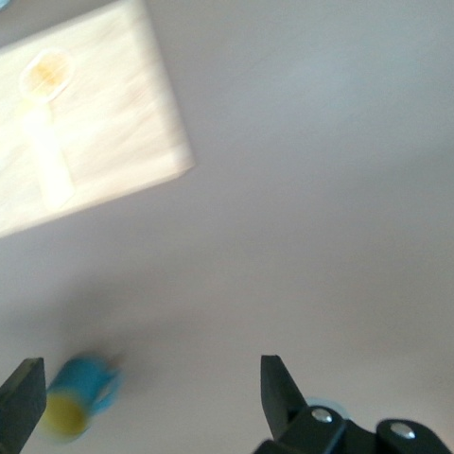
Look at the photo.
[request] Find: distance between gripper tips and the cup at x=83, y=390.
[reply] The fingertips are 41.1cm from the cup at x=83, y=390.
